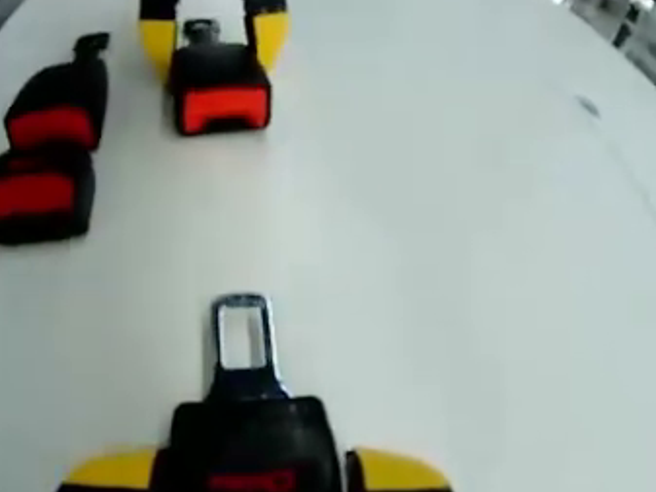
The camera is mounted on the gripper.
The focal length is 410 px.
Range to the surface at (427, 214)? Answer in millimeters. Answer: 210 millimeters
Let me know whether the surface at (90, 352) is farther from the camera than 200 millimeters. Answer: no
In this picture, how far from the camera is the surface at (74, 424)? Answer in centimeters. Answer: 11.2 centimeters
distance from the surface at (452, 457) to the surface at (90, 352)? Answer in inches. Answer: 5.6 inches
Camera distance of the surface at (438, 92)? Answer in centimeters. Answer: 29.8 centimeters
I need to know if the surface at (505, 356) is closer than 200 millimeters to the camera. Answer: yes
